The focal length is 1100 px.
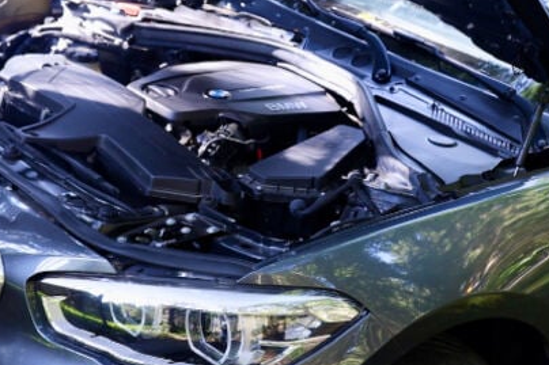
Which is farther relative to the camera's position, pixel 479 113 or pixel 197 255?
pixel 479 113

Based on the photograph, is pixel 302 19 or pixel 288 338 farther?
pixel 302 19

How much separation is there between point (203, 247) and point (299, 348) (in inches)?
18.5

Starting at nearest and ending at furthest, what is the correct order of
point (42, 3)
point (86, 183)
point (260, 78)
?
point (86, 183), point (260, 78), point (42, 3)

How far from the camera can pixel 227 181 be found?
3.12m

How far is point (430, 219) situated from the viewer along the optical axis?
2663 mm

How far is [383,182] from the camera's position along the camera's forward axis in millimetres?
3068

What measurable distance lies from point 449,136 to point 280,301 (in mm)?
1097

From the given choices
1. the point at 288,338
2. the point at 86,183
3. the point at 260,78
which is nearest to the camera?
the point at 288,338

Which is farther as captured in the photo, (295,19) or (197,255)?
(295,19)

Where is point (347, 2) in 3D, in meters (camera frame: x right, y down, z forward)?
(0.26, -0.66, 4.09)

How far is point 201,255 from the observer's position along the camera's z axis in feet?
8.48

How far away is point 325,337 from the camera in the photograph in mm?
2434

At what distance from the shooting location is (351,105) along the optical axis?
341cm

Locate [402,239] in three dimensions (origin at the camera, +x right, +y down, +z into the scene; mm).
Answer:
(300, 135, 2600)

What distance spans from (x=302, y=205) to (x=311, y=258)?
54cm

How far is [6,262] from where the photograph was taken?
2567 mm

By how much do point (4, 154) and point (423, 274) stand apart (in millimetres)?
1277

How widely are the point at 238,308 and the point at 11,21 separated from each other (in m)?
2.39

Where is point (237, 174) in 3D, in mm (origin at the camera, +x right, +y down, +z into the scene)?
(-112, -24, 3273)

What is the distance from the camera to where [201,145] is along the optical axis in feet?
10.9

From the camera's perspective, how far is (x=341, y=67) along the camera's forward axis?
368 centimetres

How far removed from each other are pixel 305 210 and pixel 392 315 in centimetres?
56
